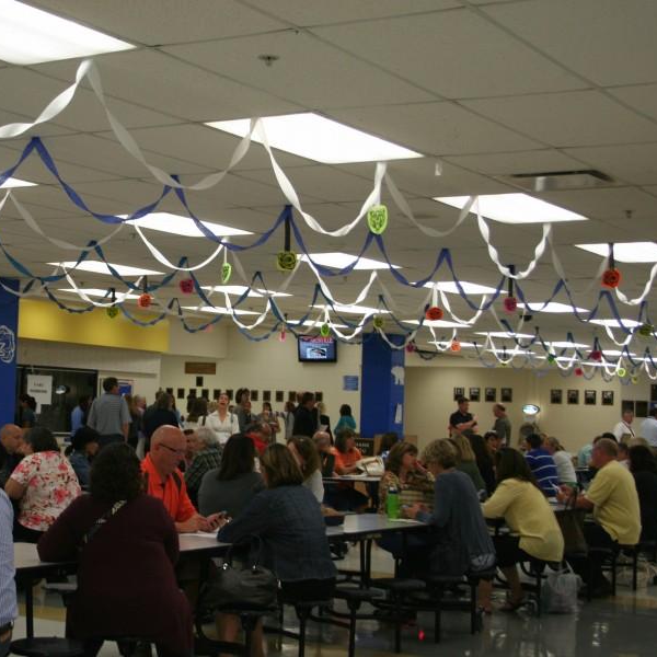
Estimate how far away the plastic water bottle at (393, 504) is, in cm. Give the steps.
Endpoints: (391, 485), (393, 519)
True span ≈ 23.2 cm
Span in the image = sqrt((393 - 391)^2 + (519 - 485)^2) = 34 px
Focal length ≈ 1220 px
Distance from the camera = focal length * true span / span in the image = 1220 * 23.2 / 34 = 832.5 cm
